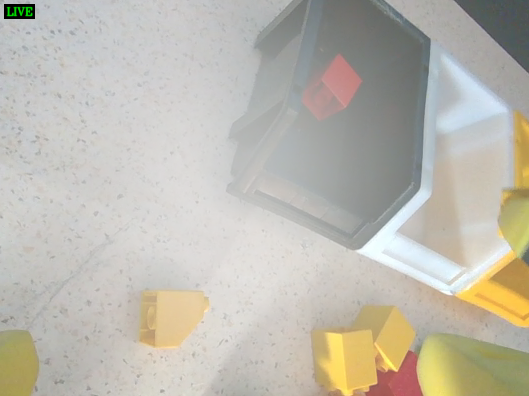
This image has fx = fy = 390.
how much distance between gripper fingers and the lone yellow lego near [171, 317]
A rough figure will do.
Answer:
0.13 m
